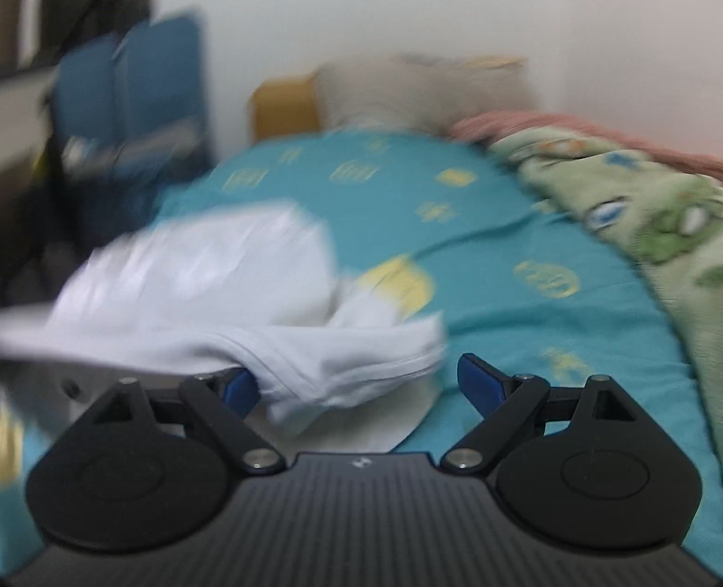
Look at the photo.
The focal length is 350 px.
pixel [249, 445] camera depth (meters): 0.062
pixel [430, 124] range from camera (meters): 0.866
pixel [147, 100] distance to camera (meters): 0.974
